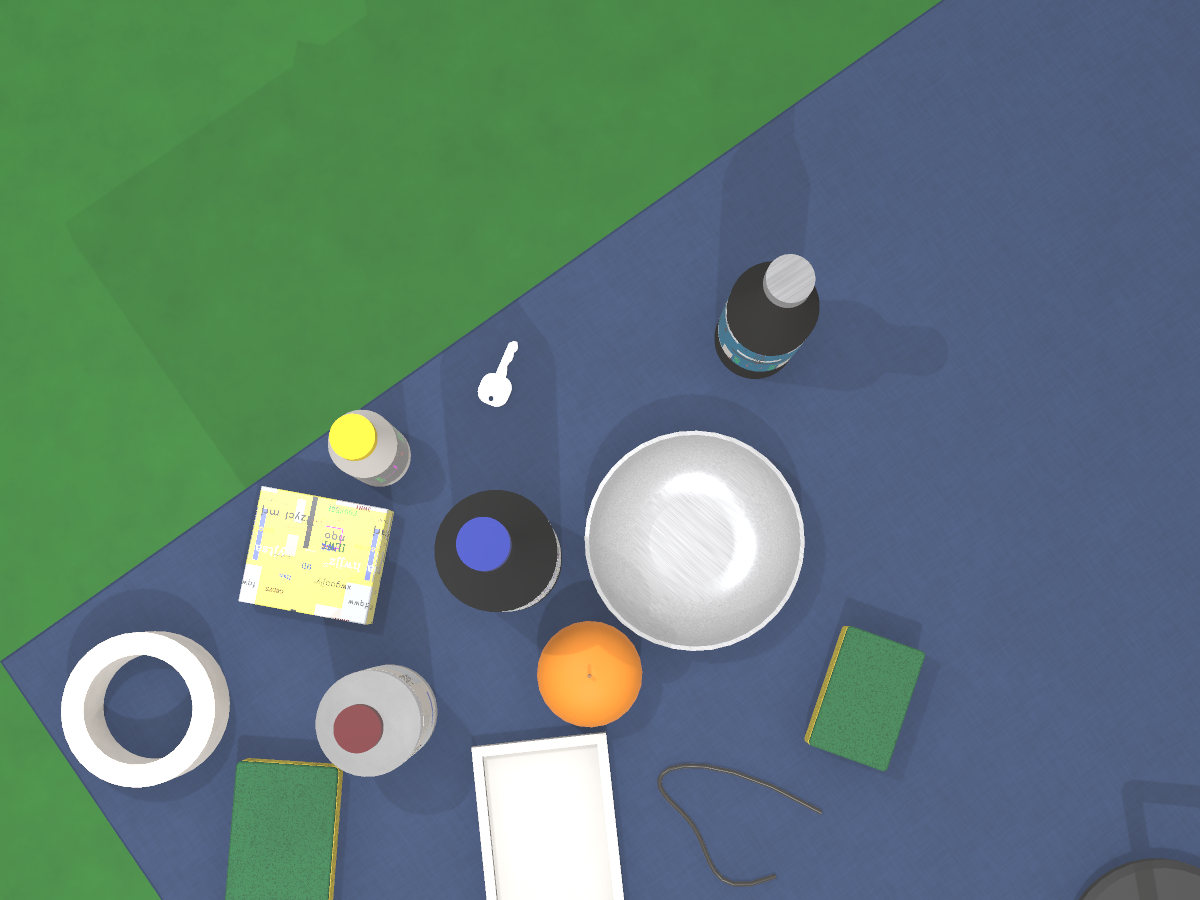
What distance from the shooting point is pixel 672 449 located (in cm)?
121.6

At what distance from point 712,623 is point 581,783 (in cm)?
14.9

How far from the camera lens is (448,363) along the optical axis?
4.090 ft

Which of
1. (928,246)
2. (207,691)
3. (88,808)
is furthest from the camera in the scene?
(88,808)

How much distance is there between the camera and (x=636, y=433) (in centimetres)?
124.2

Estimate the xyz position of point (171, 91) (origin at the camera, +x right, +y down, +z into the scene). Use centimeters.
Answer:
(-54.5, -45.6, 214.4)

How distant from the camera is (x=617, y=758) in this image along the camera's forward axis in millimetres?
1220

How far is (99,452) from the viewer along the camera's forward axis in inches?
82.72

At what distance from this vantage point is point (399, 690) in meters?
1.10

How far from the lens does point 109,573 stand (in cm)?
208.7

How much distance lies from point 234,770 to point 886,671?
18.66 inches

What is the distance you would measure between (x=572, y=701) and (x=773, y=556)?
0.599 feet

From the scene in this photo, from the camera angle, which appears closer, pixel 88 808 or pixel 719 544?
pixel 719 544

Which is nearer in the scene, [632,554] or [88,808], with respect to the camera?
[632,554]

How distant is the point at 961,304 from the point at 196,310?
116.5 centimetres

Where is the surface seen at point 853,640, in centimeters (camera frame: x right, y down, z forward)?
(18.0, 13.5, 119.6)

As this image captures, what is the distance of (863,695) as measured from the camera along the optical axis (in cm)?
119.2

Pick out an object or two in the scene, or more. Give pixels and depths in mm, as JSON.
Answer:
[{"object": "bottle", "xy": [369, 448], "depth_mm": 1097}]
